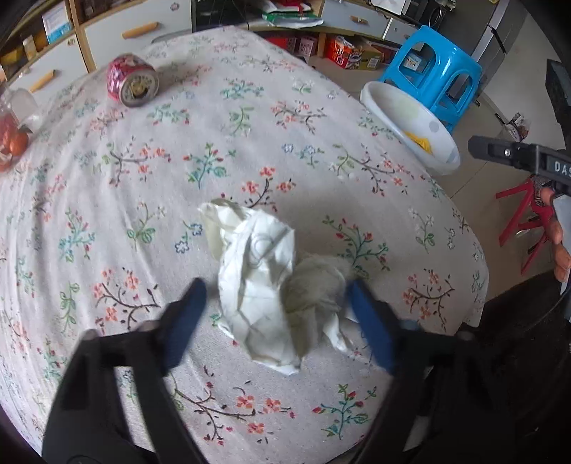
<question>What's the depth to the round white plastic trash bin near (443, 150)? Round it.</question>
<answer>roughly 28 centimetres</answer>
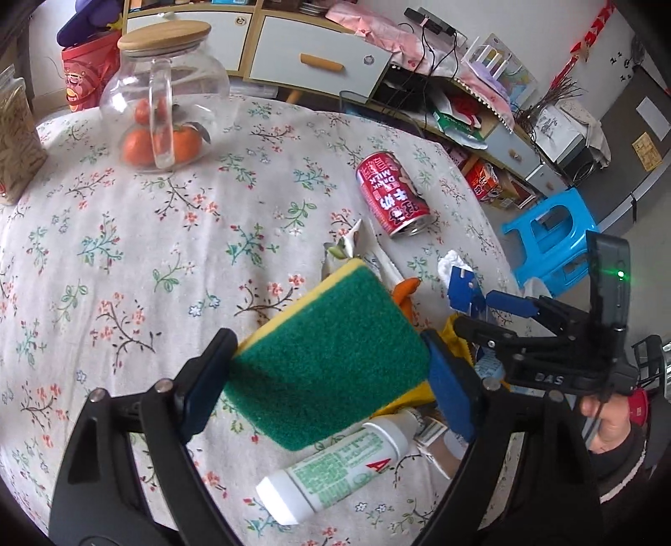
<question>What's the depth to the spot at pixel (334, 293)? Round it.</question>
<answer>roughly 9 centimetres</answer>
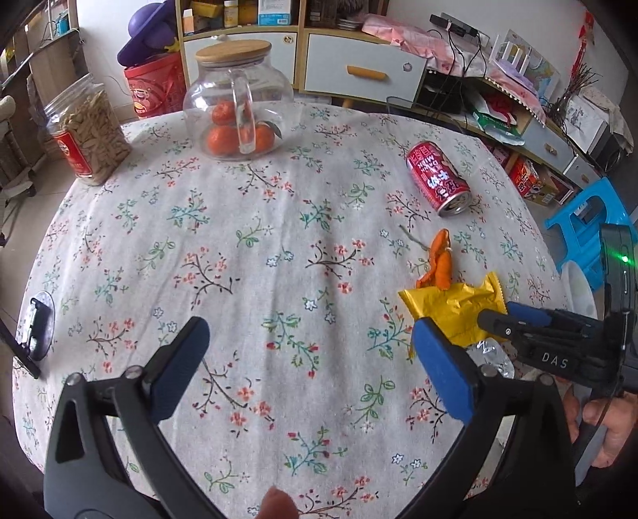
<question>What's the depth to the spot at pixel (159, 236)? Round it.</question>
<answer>roughly 20 centimetres</answer>
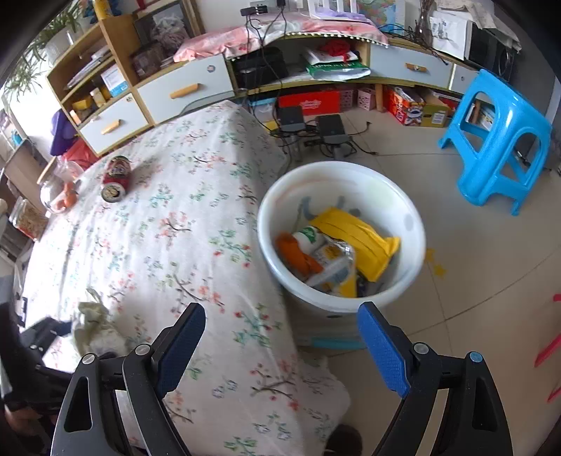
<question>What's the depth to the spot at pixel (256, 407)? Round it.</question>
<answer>roughly 14 centimetres</answer>
